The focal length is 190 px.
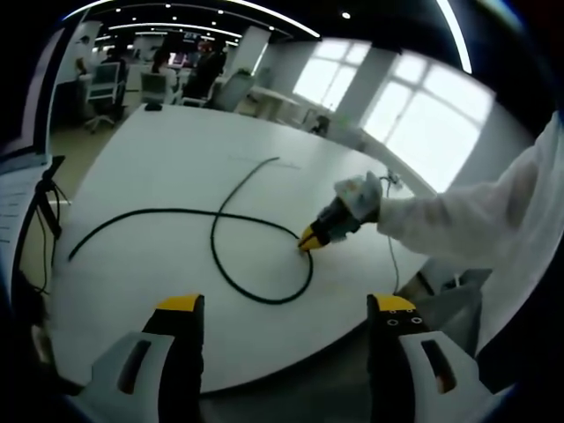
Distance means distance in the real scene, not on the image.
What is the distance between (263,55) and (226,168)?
615.6 centimetres

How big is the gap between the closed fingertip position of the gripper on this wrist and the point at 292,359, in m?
0.193

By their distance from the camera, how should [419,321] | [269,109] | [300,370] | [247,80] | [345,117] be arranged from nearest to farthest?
[419,321] → [300,370] → [247,80] → [345,117] → [269,109]

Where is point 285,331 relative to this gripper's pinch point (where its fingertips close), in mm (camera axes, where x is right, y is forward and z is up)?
(-3, 136, -129)

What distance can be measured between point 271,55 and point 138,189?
20.287 ft

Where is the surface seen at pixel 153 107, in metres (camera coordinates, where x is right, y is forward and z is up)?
(-0.641, 0.639, 0.515)

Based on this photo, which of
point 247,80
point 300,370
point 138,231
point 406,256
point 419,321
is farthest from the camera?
point 247,80

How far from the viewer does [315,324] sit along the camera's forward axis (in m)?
0.278

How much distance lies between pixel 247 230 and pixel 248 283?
0.121 meters

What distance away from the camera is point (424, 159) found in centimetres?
182.8

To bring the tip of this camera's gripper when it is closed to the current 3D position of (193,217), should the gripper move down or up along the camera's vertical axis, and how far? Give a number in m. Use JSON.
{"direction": "up", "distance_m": 0.050}

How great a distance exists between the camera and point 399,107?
6.452ft

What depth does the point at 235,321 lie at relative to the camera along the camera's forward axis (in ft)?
0.774

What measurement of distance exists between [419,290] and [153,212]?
8.724 ft

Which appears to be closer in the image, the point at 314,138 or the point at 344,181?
the point at 344,181

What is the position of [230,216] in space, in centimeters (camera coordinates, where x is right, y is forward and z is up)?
(-11.6, 38.9, -0.7)

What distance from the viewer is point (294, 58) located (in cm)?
356.3

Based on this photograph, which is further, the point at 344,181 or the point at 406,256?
the point at 406,256

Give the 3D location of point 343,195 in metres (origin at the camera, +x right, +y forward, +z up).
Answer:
(0.099, 0.302, 0.030)

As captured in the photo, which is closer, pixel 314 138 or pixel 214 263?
pixel 214 263

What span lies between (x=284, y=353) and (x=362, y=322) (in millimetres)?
186

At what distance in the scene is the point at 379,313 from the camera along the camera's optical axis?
8.1 centimetres

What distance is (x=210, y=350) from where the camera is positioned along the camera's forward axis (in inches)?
7.34

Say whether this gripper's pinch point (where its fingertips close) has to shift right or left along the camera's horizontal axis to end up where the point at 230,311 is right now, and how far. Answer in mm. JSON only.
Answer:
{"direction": "left", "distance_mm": 85}

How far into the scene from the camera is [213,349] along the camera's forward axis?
0.190 metres

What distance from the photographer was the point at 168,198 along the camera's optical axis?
34.5 cm

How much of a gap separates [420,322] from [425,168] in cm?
255.4
